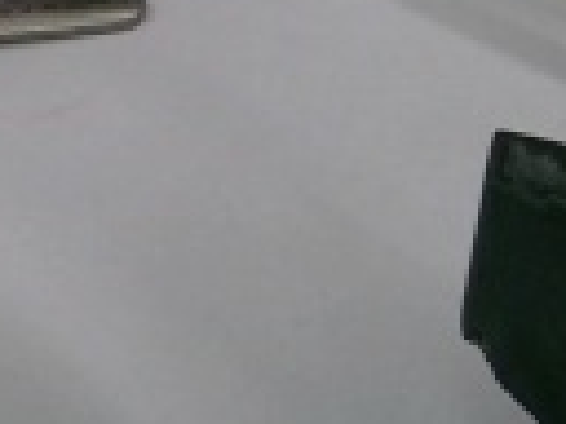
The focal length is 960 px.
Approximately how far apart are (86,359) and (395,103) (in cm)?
8.1

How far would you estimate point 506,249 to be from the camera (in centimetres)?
10.2

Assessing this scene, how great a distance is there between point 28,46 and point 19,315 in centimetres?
6.9

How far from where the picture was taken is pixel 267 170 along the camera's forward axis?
18.6 cm

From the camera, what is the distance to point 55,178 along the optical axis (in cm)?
18.1

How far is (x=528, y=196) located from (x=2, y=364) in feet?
0.30

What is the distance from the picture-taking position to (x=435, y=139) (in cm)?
19.3

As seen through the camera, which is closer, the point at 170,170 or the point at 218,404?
the point at 218,404

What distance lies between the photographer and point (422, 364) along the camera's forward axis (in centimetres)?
16.3

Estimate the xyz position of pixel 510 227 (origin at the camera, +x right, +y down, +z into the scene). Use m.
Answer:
(0.021, 0.001, 0.101)

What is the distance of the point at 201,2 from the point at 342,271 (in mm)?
77

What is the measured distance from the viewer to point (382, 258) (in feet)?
0.57

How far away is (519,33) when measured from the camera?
0.21 metres

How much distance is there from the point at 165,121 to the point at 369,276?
0.164ft

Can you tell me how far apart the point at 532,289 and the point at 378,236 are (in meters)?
0.08

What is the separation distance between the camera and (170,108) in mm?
194

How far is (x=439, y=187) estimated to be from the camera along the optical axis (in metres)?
0.18

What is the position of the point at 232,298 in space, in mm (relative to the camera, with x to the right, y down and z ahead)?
(-9, 14, 167)

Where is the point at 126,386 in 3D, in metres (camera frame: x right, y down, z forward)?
(-0.025, 0.028, 0.155)
